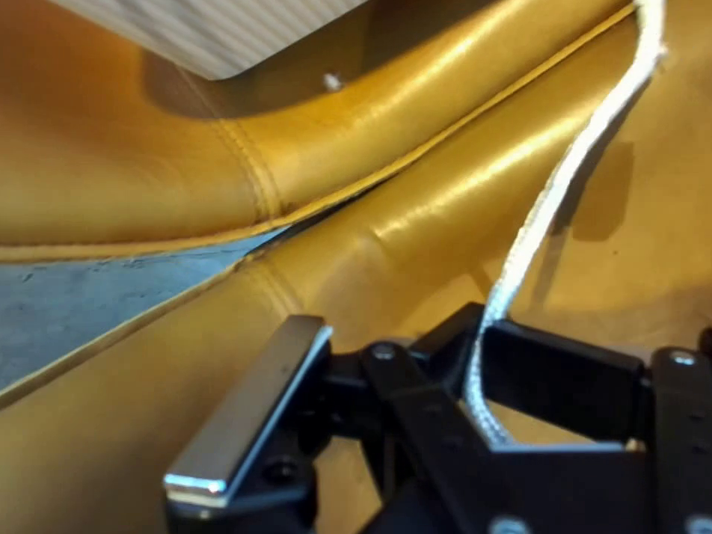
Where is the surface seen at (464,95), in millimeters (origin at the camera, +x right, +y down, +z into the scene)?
(49, -78, 247)

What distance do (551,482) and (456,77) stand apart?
20.0cm

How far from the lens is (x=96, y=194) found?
0.182 metres

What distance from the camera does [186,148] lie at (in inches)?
8.69

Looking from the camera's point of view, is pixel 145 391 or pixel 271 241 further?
pixel 271 241

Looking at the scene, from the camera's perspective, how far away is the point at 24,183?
6.43 inches

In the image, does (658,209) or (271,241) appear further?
(271,241)

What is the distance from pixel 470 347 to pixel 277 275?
14.3 centimetres

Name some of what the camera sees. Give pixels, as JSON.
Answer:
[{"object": "rope", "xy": [599, 129]}]

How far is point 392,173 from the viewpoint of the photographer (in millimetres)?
259

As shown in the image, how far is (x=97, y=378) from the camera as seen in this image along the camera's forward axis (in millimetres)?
191

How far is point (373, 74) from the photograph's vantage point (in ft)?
0.829

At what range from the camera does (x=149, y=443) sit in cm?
18.6

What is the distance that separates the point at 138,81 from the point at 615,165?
202 millimetres

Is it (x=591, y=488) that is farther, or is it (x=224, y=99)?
(x=224, y=99)

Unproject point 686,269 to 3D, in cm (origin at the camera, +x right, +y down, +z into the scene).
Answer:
(14.1, 0.1, 22.9)

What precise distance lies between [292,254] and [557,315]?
12.4 centimetres

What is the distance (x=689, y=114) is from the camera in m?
0.224
